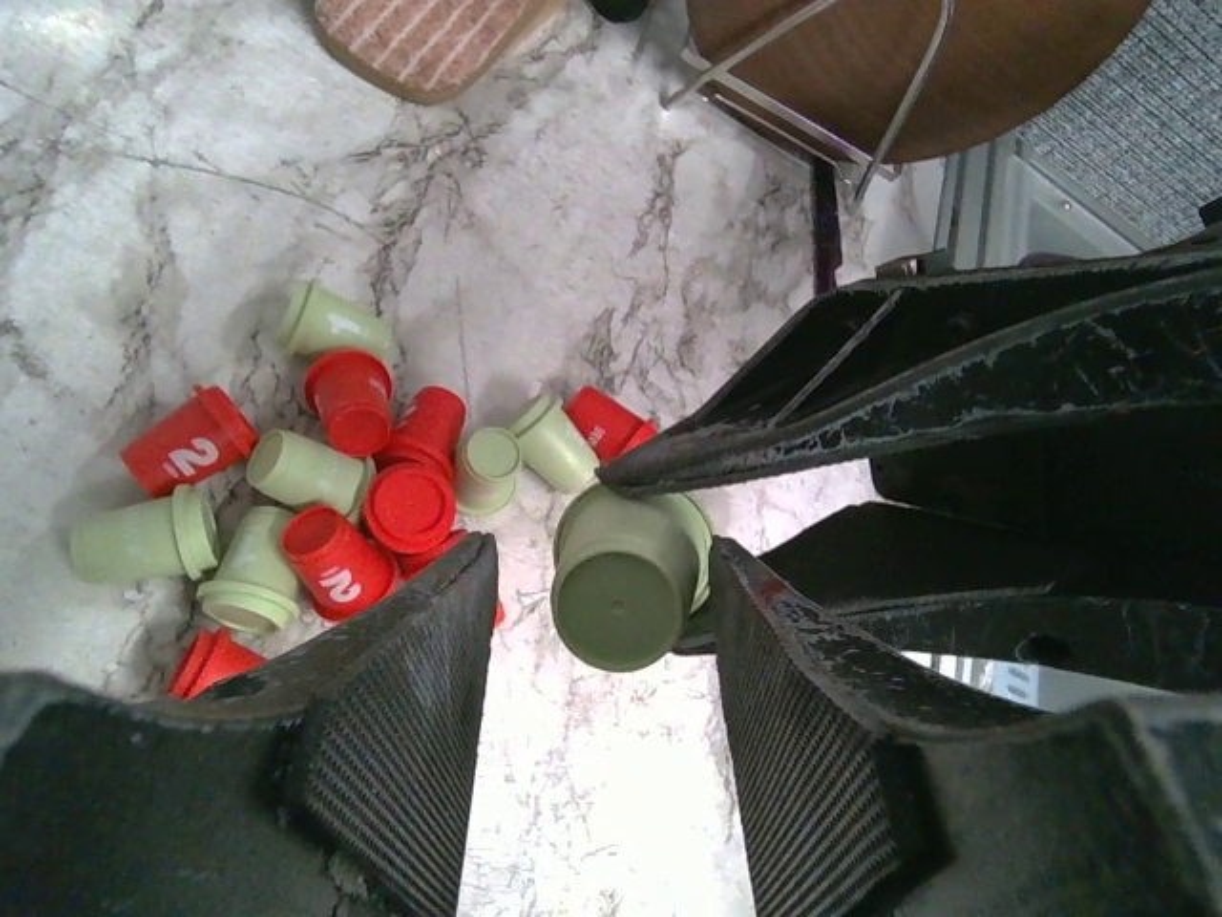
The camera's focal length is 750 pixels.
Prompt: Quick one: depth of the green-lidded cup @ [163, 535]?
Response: 26.6 cm

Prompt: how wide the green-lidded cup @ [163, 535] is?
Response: 2.8 cm

